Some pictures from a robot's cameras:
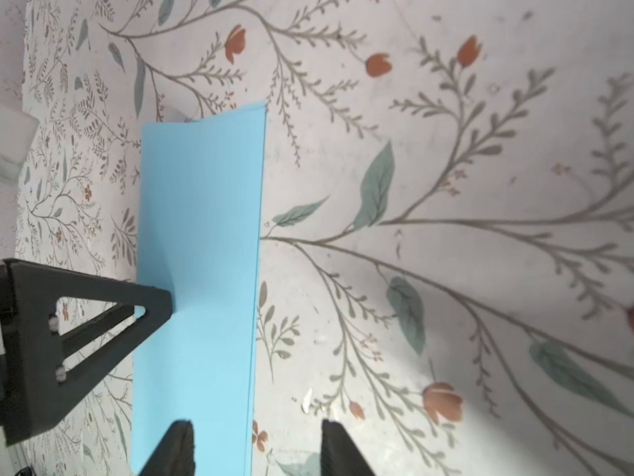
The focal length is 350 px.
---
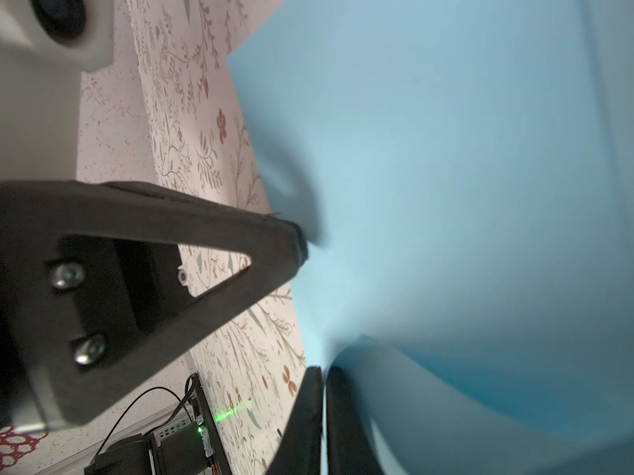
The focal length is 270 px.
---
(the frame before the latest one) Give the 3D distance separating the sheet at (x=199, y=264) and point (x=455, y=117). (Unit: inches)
Approximately 5.3 in.
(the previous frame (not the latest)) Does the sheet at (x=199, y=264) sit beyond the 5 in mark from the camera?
Yes
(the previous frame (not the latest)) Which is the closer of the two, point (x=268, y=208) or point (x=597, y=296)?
Point (x=597, y=296), I think.
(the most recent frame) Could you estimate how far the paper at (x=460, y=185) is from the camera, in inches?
I'd say 1.8 in.
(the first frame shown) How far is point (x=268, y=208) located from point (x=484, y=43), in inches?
They're about 3.6 in apart.
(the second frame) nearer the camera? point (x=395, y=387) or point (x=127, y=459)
It looks like point (x=395, y=387) is nearer.
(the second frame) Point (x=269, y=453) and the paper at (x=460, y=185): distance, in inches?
Estimated: 8.5 in.
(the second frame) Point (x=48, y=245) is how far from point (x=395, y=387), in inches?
The distance is about 3.9 in.
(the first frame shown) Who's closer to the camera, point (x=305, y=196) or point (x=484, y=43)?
Point (x=484, y=43) is nearer the lens.
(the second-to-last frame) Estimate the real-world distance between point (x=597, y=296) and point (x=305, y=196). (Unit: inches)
Straight line: 3.5 in.
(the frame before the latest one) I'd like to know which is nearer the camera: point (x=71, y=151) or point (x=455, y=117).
That's point (x=455, y=117).
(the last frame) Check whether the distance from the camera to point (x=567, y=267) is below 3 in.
Yes
